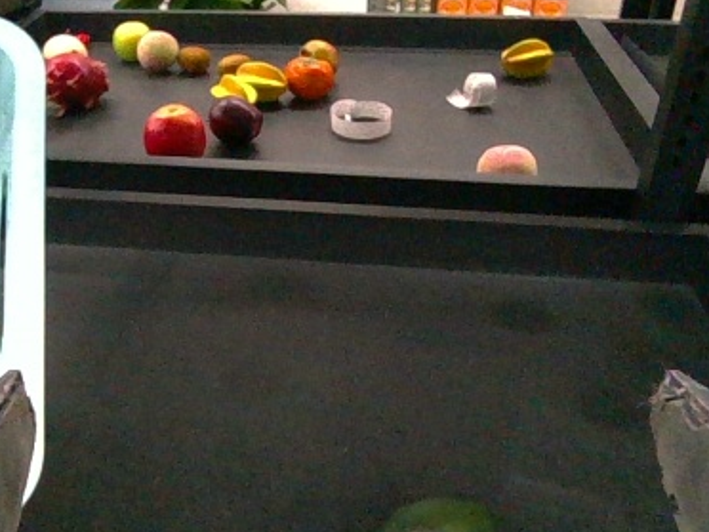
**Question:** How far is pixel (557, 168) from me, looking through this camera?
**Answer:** The camera is 112.7 centimeters from pixel (557, 168).

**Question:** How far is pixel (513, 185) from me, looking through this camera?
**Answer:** The camera is 95.0 centimeters from pixel (513, 185).

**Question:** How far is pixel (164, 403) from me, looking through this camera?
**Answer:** The camera is 70.5 centimeters from pixel (164, 403).

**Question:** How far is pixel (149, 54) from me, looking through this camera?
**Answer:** The camera is 140.1 centimeters from pixel (149, 54).

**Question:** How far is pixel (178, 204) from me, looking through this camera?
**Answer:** The camera is 87.6 centimeters from pixel (178, 204).

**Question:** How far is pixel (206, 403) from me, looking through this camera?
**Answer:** The camera is 70.9 centimeters from pixel (206, 403).

